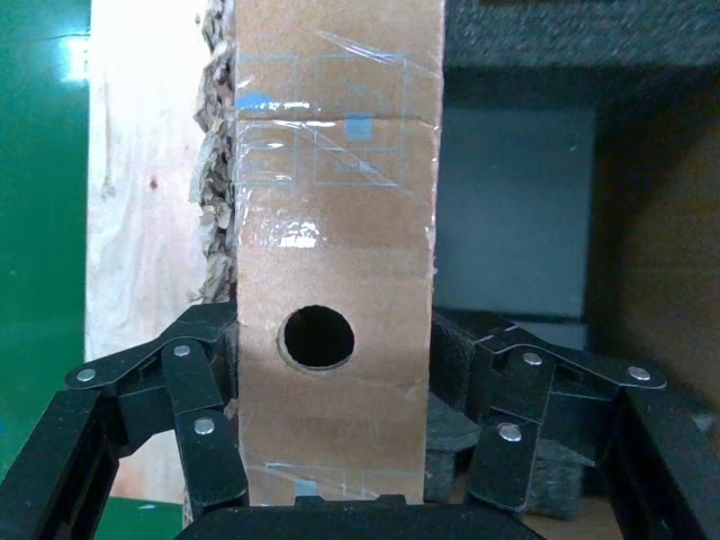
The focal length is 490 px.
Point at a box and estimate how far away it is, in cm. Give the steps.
Pixel: (304, 214)
Opposite edges: (238, 250), (432, 253)
Apparent size = √((432 − 238)² + (253 − 250)²) = 194 px
Real size ≈ 5.2 cm
Distance = focal length × real size ÷ apparent size = 490 × 5.2 ÷ 194 = 13.1 cm
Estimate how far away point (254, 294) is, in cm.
13.6
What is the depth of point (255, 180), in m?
0.134
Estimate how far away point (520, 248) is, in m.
0.413
